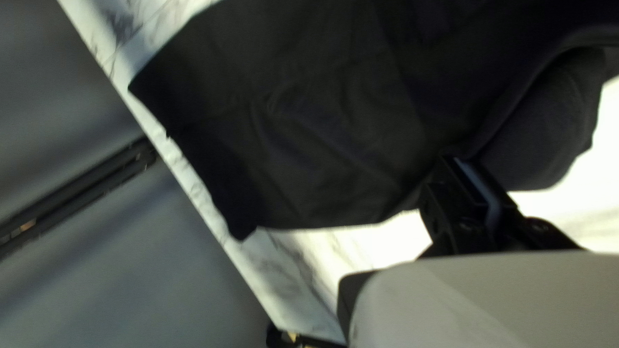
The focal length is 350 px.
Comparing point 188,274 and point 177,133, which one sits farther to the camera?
point 188,274

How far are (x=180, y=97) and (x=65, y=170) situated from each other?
22.9 cm

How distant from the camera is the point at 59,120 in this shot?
0.549m

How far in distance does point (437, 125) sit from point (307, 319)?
498 millimetres

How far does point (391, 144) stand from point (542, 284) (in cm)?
28.9

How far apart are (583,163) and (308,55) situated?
10.04 inches

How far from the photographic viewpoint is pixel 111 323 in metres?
0.578

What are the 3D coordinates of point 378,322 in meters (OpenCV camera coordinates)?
(0.013, 0.028, 0.070)

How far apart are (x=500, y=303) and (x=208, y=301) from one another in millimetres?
700

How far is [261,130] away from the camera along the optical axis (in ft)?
1.432

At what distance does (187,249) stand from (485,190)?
2.076ft

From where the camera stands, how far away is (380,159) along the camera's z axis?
0.373 meters

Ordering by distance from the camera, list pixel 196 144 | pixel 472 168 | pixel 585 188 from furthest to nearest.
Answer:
pixel 196 144
pixel 585 188
pixel 472 168

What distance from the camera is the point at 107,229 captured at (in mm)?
585

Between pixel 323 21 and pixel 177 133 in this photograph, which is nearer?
pixel 323 21

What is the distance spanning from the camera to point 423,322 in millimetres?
69

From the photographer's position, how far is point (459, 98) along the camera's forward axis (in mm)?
297

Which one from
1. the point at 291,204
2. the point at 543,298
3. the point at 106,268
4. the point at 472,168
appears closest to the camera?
the point at 543,298

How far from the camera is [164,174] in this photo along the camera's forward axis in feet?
2.148

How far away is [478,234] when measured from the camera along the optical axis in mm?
112

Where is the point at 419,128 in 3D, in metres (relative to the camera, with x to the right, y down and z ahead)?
(0.100, -0.052, 0.331)

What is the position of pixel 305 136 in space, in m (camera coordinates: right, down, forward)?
(-0.007, -0.054, 0.408)

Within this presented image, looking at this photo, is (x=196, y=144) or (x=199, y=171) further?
(x=199, y=171)
